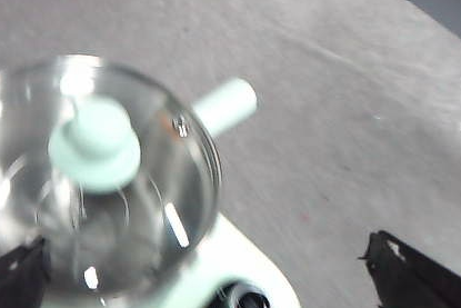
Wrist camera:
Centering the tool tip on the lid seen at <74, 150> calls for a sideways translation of seven centimetres to the left.
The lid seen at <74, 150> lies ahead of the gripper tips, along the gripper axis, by fourteen centimetres.
